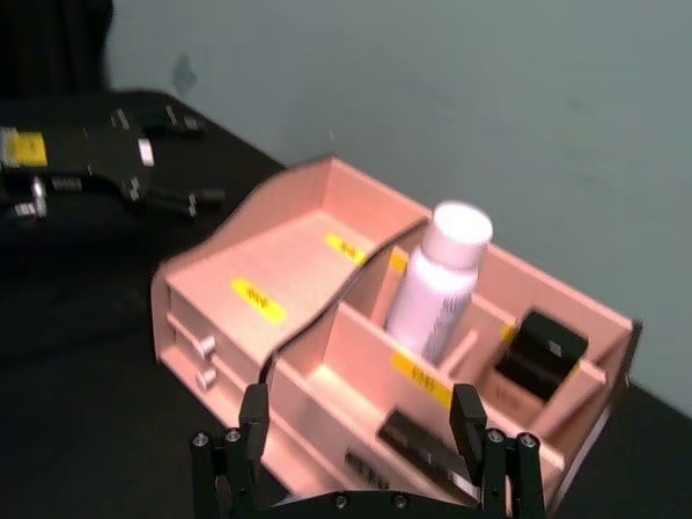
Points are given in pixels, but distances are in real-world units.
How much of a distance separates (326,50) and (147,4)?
0.414 metres

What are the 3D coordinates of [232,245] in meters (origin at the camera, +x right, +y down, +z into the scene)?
(-0.091, -0.012, 0.363)

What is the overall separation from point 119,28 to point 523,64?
2.547 feet

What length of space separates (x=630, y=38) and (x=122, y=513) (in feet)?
1.689

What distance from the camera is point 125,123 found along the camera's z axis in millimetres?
358

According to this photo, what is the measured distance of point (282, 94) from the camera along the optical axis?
649mm

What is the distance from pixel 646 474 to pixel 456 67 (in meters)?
0.414

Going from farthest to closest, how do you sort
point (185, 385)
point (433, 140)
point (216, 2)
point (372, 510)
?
point (216, 2), point (433, 140), point (185, 385), point (372, 510)

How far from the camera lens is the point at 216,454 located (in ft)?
0.440

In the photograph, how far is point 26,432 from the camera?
29.8 cm

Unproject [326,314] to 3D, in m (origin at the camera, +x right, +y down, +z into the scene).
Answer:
(-0.013, 0.036, 0.301)

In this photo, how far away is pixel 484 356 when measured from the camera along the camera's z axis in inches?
12.68

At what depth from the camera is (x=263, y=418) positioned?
0.146 m

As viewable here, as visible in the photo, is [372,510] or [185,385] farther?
[185,385]

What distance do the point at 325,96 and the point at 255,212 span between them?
0.981 ft

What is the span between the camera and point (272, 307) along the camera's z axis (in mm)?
324

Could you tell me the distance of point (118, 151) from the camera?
34.1 cm

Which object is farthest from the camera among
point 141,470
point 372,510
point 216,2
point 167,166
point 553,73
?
point 216,2

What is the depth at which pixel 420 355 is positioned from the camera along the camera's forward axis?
0.295 m

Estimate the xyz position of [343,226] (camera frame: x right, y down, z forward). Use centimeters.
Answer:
(-0.3, -3.1, 42.8)

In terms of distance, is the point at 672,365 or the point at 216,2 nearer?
the point at 672,365

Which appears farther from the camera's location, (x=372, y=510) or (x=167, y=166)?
(x=167, y=166)

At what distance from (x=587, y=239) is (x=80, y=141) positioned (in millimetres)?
463
